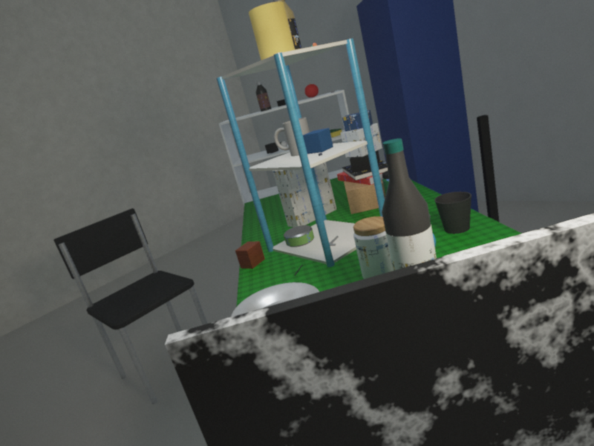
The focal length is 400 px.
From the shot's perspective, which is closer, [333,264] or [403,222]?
[403,222]

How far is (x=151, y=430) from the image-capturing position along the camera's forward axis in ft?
5.838

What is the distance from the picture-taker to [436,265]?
1.529ft

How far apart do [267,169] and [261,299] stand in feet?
1.122

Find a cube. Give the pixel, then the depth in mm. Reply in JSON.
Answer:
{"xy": [318, 141], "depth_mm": 1030}

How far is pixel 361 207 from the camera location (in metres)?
1.298

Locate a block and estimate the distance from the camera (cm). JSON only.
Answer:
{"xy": [249, 255], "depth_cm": 107.8}

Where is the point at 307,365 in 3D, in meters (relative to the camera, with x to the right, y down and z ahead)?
(0.012, 0.171, 0.483)

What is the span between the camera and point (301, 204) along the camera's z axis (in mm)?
1305

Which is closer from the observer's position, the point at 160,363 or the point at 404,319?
the point at 404,319

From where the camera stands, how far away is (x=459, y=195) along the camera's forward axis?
3.267ft

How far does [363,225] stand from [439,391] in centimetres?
38.2

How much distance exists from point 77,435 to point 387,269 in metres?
1.832

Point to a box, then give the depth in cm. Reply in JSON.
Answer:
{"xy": [299, 195], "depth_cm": 129.6}

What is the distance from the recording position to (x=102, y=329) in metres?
2.121

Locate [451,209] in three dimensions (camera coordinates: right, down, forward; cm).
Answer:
(36.1, -3.2, 94.2)

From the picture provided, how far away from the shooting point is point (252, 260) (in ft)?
3.565

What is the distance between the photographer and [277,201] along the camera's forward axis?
1723mm

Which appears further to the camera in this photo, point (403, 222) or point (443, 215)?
point (443, 215)

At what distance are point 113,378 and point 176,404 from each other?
0.571m

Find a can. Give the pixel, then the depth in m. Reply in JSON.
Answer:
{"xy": [298, 236], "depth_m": 1.121}
